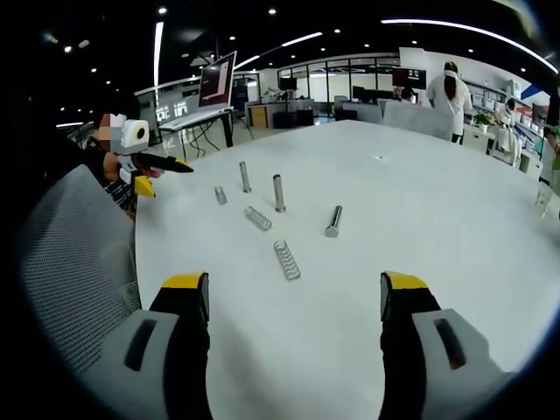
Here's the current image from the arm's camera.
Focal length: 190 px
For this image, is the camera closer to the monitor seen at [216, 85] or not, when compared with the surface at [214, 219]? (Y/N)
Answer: N.
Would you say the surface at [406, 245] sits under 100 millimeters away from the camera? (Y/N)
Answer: N.
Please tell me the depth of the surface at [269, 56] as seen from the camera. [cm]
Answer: 459.7
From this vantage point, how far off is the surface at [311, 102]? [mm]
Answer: 4431
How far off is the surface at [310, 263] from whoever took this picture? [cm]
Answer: 20.4
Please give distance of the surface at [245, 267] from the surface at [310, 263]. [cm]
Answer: 7.6
